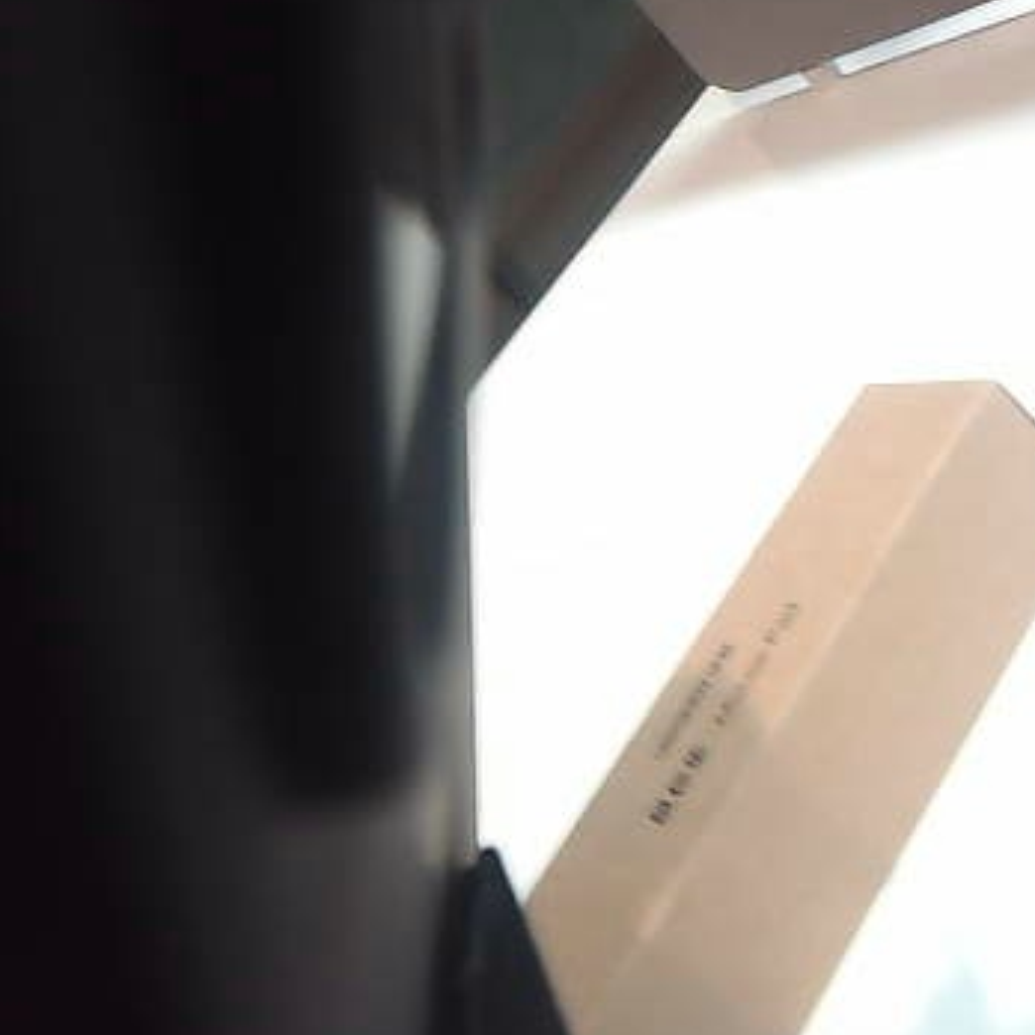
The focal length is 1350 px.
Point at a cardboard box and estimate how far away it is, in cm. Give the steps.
Location: (700, 905)
Opposite edges: (675, 673), (919, 808)
Apparent size = √((919 − 675)² + (808 − 673)²) = 279 px
Real size ≈ 9.0 cm
Depth = focal length × real size ÷ apparent size = 1350 × 9.0 ÷ 279 = 43.5 cm
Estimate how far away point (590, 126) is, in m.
2.676
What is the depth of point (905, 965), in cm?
40.7
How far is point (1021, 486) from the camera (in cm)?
47.1
